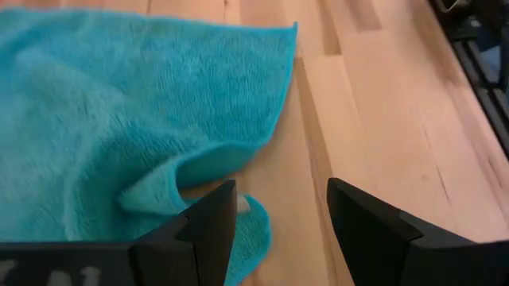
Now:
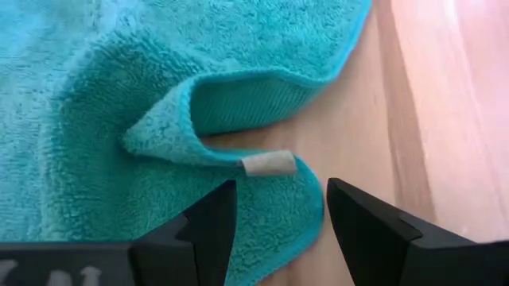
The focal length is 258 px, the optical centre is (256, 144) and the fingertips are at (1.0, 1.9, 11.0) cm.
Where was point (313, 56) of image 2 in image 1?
[254, 118]
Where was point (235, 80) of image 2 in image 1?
[205, 156]
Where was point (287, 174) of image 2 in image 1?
[244, 211]
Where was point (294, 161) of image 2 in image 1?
[247, 202]
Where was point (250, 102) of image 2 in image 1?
[213, 165]
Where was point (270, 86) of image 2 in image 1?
[227, 153]
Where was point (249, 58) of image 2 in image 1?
[207, 123]
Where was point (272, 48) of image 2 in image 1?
[223, 113]
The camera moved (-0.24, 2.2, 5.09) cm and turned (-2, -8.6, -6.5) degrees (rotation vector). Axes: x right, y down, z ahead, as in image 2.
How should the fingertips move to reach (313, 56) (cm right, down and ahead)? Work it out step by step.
Match in image 1: (254, 118)
Lens distortion: small
Corrected for the turn = (254, 118) rotated by (2, 8.6, 6.5) degrees = (297, 111)
Shift in y = 111 - 56 = 55 px
Pixels from centre = 111 - 144 = -33 px
Depth = (focal length × move down - pixels from centre × move ahead) / shift = (258 × 2.2 - (-33) × 5.09) / 55 = (567.6 - (-167.97)) / 55 = 735.57 / 55 = 13.4 cm
Right of the camera = (x - centre x) × depth / focal length = (313 - 256) × 13.4 / 258 = 3.0 cm
Down from the camera = (y - centre y) × depth / focal length = (56 - 144) × 13.4 / 258 = -4.6 cm
From the fingertips = (right, down, depth) - fingertips = (3.0, -4.6, 13.4) - (1.0, 1.9, 11.0) = (2.0, -6.5, 2.4) cm
If I closed now, would that point be between the fingertips? no
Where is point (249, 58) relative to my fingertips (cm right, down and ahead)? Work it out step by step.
Match in image 1: (207, 123)
Lens distortion: small
Corrected for the turn = (207, 123) rotated by (2, 8.6, 6.5) degrees = (249, 111)
Shift in y = 111 - 58 = 53 px
Pixels from centre = 111 - 144 = -33 px
Depth = (focal length × move down - pixels from centre × move ahead) / shift = (258 × 2.2 - (-33) × 5.09) / 53 = (567.6 - (-167.97)) / 53 = 735.57 / 53 = 13.9 cm
Right of the camera = (x - centre x) × depth / focal length = (249 - 256) × 13.9 / 258 = -0.4 cm
Down from the camera = (y - centre y) × depth / focal length = (58 - 144) × 13.9 / 258 = -4.6 cm
From the fingertips = (right, down, depth) - fingertips = (-0.4, -4.6, 13.9) - (1.0, 1.9, 11.0) = (-1.4, -6.5, 2.9) cm
If I closed now, would that point be between the fingertips? no
